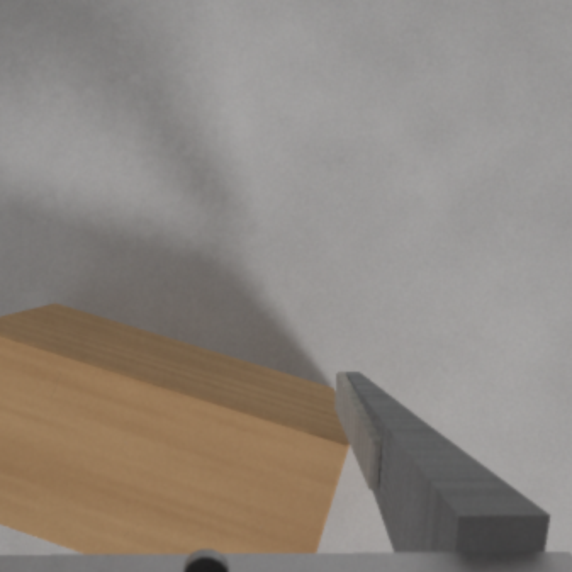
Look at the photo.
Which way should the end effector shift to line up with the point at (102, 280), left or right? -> Left
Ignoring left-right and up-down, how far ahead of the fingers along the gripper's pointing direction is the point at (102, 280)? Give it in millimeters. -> 57 mm
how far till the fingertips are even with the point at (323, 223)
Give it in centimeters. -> 5.1 cm
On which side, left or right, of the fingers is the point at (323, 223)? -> Right
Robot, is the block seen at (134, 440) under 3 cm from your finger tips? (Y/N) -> Y
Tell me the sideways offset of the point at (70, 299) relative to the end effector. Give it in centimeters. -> Left 3.1 cm
